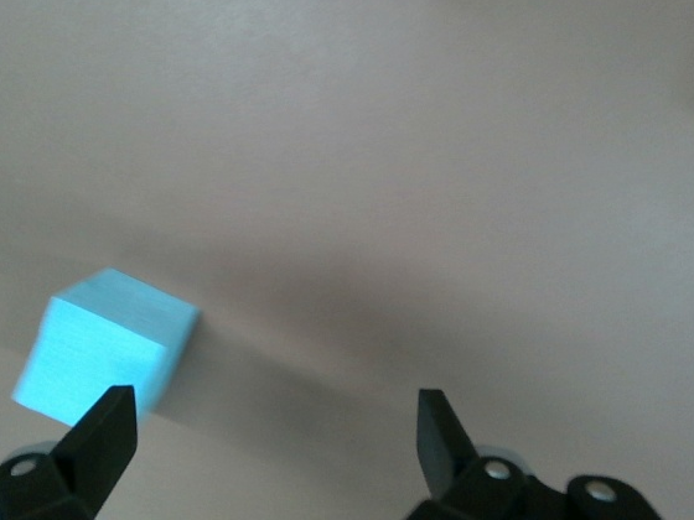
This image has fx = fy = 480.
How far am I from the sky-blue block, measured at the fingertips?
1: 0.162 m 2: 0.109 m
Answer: 2: 0.109 m
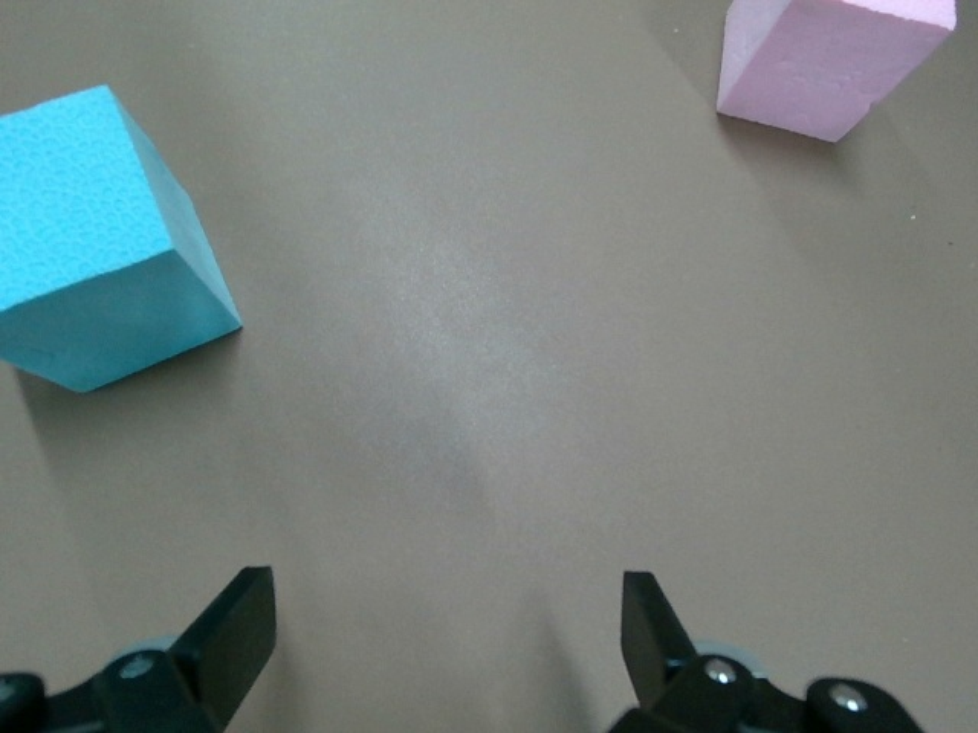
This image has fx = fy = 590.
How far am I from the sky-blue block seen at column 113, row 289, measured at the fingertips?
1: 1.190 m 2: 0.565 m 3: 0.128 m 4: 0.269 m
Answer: 3: 0.128 m
